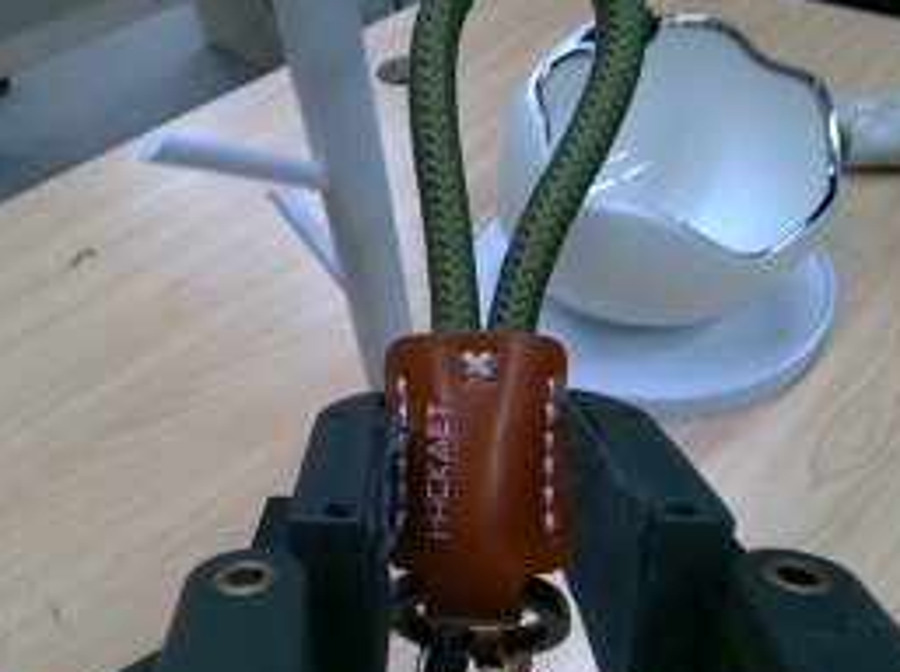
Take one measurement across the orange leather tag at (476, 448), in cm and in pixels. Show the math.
Actual size ~ 3.5 cm
Opposite edges: (476, 334), (476, 624)
Size in the image = 624 - 334 = 290 px
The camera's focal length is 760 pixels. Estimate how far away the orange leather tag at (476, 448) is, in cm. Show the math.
Depth = focal length * actual size / size in the image = 760 * 3.5 / 290 = 9.2 cm
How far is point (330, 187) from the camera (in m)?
0.21
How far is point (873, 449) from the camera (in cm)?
29.2
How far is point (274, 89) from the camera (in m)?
0.55
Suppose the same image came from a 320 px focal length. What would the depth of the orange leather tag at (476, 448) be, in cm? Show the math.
Depth = focal length * actual size / size in the image = 320 * 3.5 / 290 = 3.9 cm
